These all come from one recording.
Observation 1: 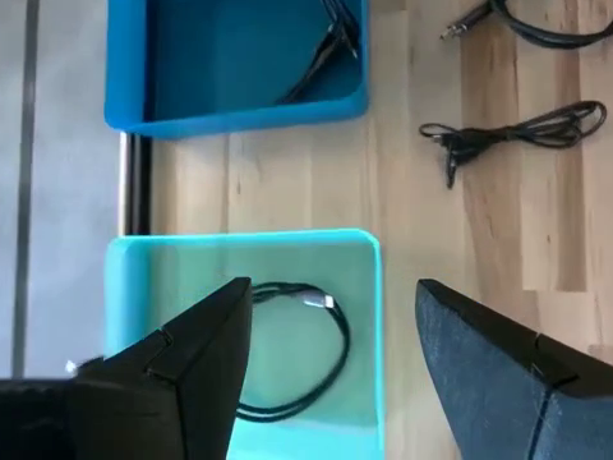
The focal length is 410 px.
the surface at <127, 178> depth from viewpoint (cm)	44.8
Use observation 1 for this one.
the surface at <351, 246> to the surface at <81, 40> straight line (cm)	188.1
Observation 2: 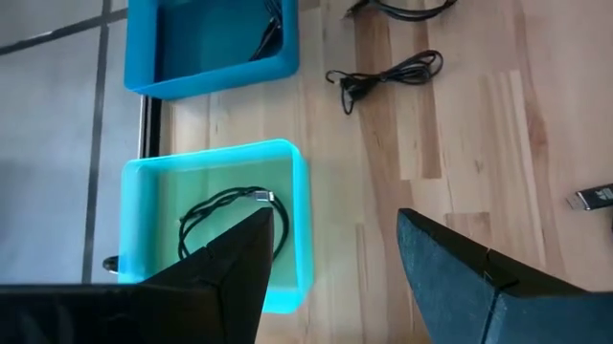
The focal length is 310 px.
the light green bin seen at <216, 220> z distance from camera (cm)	43.0
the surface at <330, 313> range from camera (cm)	36.5
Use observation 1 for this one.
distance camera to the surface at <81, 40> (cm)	174.0
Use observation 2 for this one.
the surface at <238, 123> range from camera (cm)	44.7
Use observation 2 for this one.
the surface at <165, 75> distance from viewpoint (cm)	50.2
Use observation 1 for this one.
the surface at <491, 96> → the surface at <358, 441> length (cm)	32.0
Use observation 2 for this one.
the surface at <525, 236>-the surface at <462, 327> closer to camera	surface at <462, 327>
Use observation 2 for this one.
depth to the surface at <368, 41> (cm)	40.0
